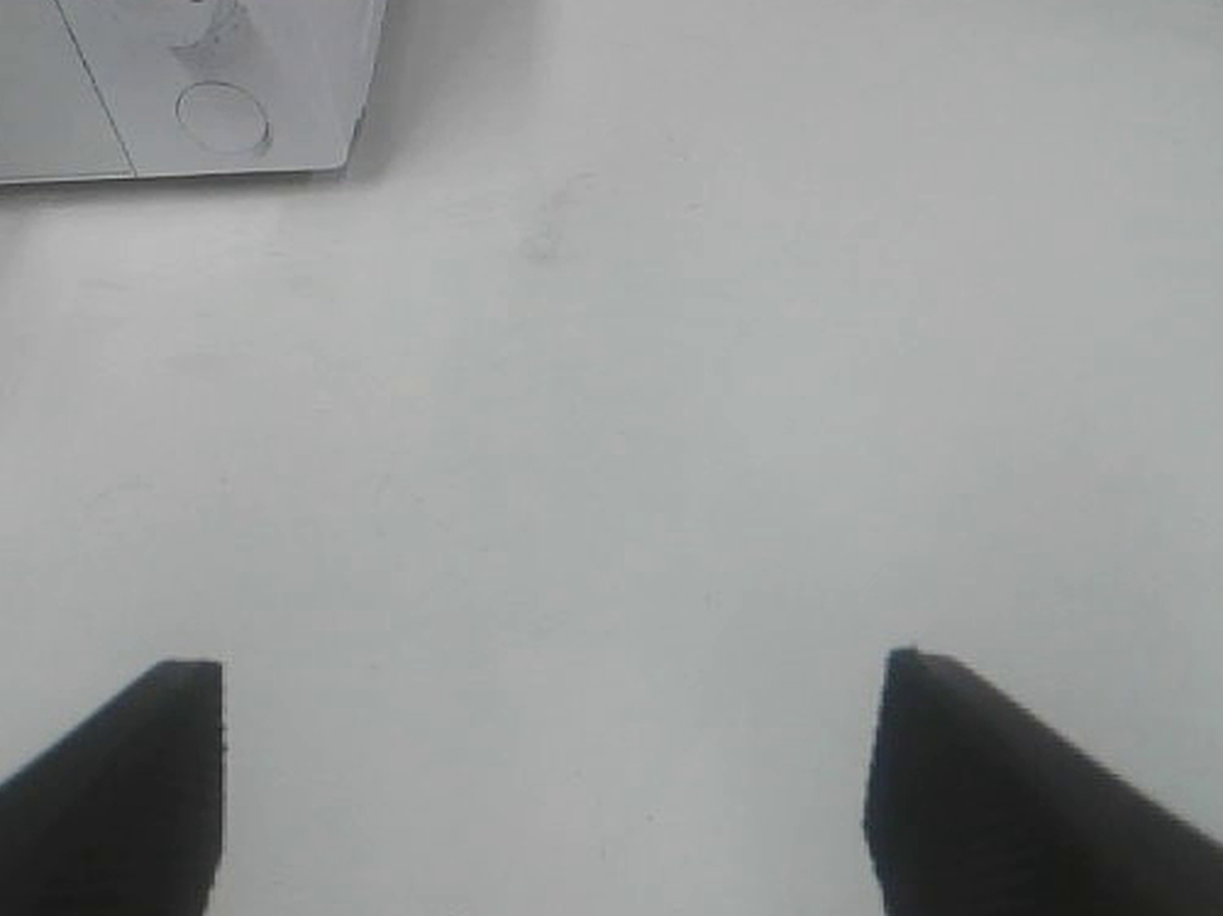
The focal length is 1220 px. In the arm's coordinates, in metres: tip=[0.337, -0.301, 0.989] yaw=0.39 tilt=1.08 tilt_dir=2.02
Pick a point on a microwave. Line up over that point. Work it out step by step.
Microwave: pixel (62, 35)
Where the gripper would land: below the picture
Gap right in the picture ≈ -0.188 m
Gap up in the picture ≈ 0.356 m
Picture right, in the arm's axes = (cos(yaw), sin(yaw)) = (cos(0.39), sin(0.39)) = (0.925, 0.380)
Picture up, in the arm's axes = (-sin(yaw), cos(yaw)) = (-0.380, 0.925)
Move = gap right × picture right + gap up × picture up = -0.188 × (0.925, 0.380) + 0.356 × (-0.380, 0.925) = (-0.309, 0.258) m
Target = tip + move = (0.337, -0.301) + (-0.309, 0.258) = (0.028, -0.043) m
Length of the move = √((-0.309)² + 0.258²) = 0.403 m
Lined up before moving (within 0.02 m)? 0.403 ≥ 0.02, so no
